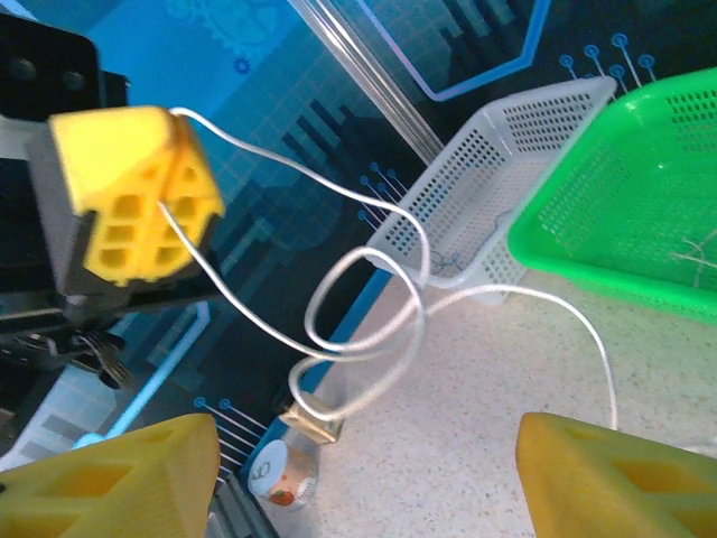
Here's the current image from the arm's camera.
Q: How much distance separates the camera from the small jar located at (x=280, y=476)? I need it in mm.
A: It's roughly 559 mm from the lens.
Q: How much distance separates the camera from the spot at (x=19, y=426)? I need it in mm.
A: It's roughly 245 mm from the lens.
Q: How much distance separates the camera from the spot at (x=360, y=52)? I need it in mm.
A: It's roughly 808 mm from the lens.
Q: How much distance separates the camera from the spot at (x=163, y=427)? I need it in mm.
A: It's roughly 84 mm from the lens.
Q: How much distance separates the camera from the spot at (x=76, y=348)? I need it in mm.
A: It's roughly 210 mm from the lens.
